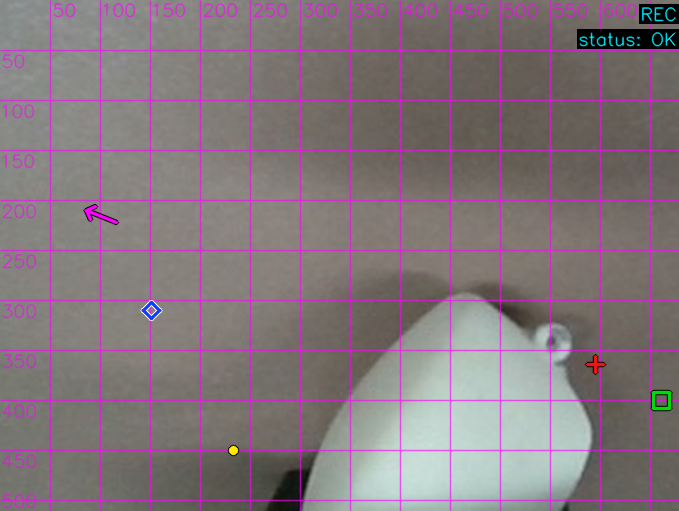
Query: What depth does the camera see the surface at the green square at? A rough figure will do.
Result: approx. 16 cm
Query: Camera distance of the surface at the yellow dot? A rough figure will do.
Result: approx. 16 cm
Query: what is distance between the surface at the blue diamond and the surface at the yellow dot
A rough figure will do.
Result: approx. 3 cm
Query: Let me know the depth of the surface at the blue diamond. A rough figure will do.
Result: approx. 16 cm
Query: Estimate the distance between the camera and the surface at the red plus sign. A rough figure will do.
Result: approx. 15 cm
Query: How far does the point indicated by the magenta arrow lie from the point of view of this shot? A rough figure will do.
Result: approx. 16 cm
